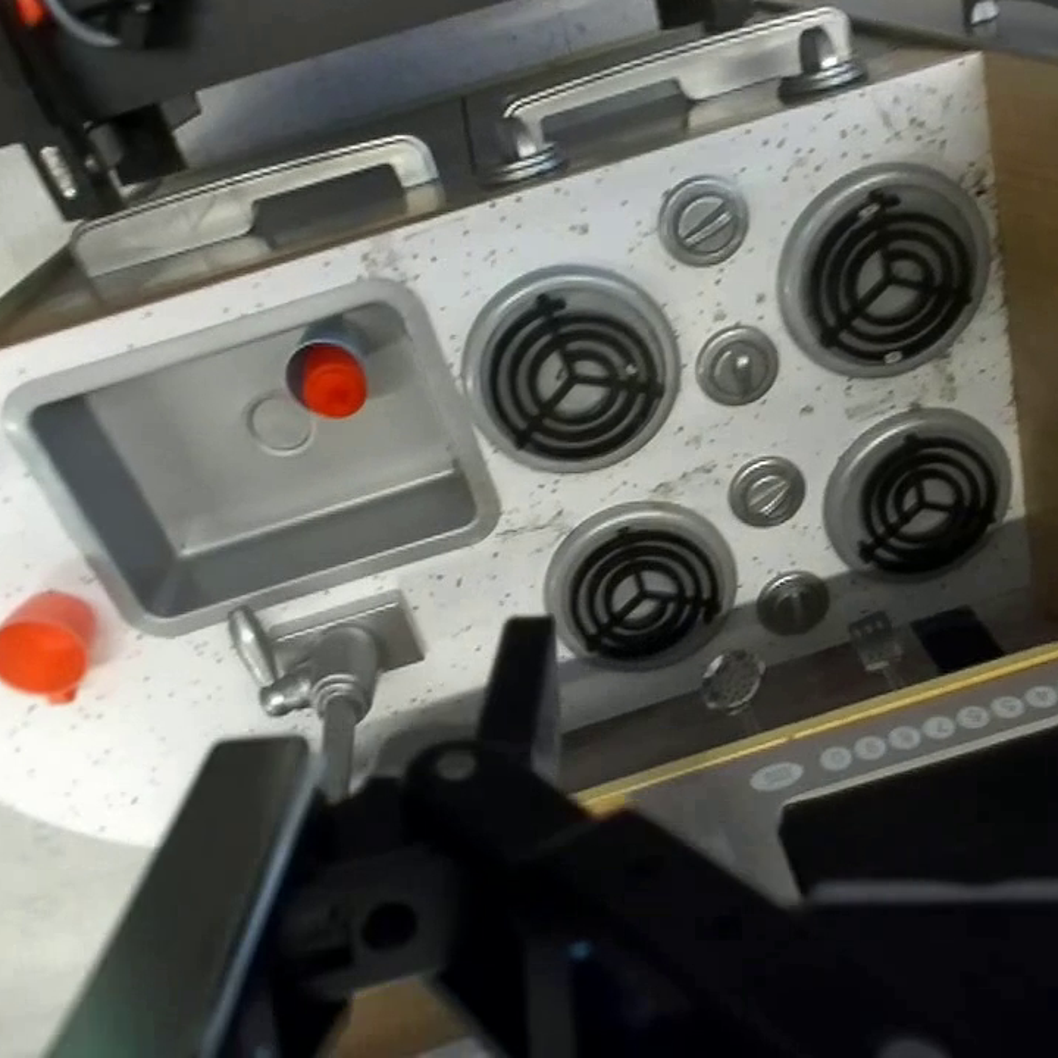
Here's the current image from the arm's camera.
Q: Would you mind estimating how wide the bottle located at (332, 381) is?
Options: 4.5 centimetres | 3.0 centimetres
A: 4.5 centimetres
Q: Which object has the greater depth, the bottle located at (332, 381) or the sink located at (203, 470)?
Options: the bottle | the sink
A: the sink
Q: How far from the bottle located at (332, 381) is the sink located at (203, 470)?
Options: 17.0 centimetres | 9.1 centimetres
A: 17.0 centimetres
